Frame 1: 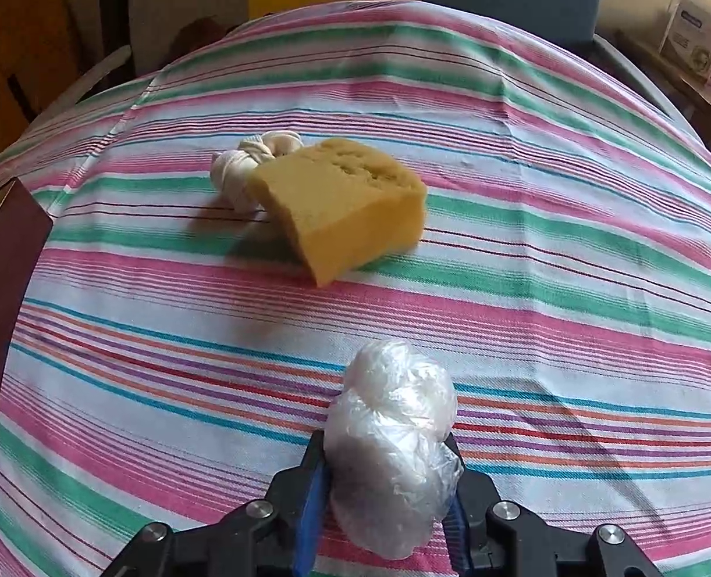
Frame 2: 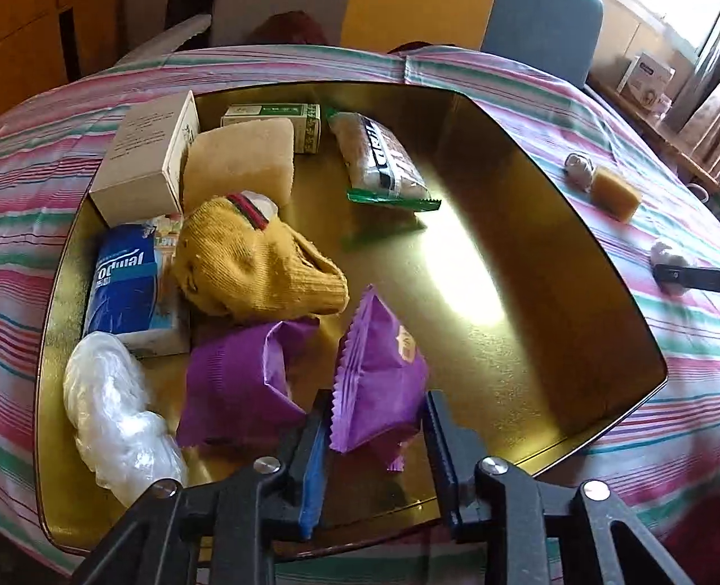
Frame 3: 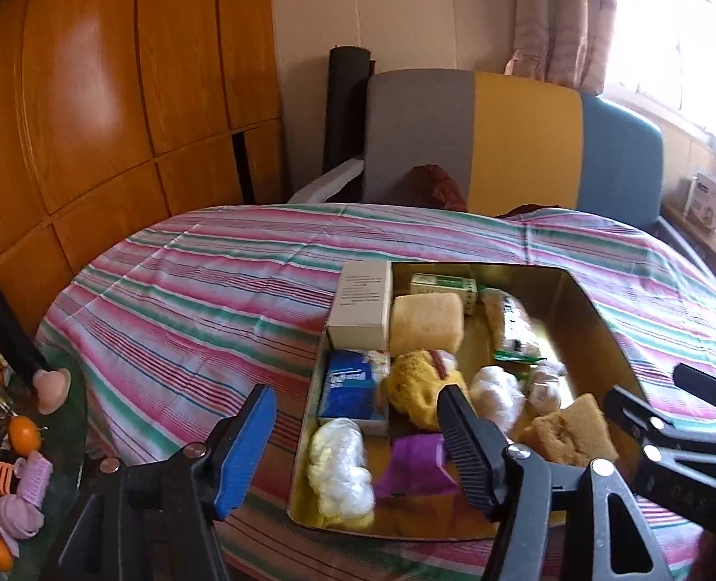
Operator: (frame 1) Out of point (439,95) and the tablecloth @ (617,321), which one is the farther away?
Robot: Point (439,95).
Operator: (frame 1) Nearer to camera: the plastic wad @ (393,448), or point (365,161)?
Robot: The plastic wad @ (393,448).
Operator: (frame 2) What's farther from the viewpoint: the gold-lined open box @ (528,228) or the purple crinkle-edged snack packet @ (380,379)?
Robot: The gold-lined open box.
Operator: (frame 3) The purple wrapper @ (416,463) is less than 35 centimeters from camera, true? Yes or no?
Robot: Yes.
